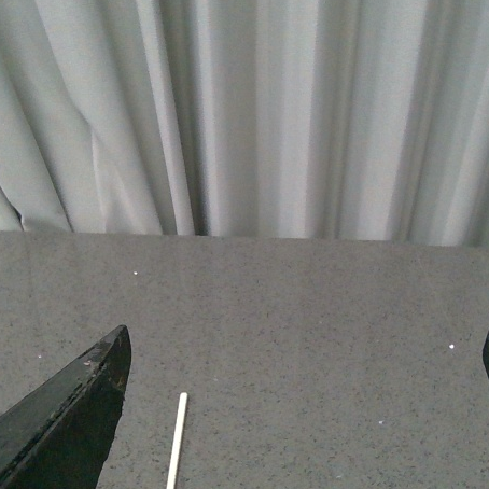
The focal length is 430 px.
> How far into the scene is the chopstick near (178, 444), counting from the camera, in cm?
The image puts the chopstick near (178, 444) at a depth of 38.7 cm.
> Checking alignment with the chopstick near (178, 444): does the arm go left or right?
In the photo, the chopstick near (178, 444) is found to the left of the gripper.
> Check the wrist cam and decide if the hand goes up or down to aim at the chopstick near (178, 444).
In the wrist camera frame, the gripper points at the chopstick near (178, 444) by going down.
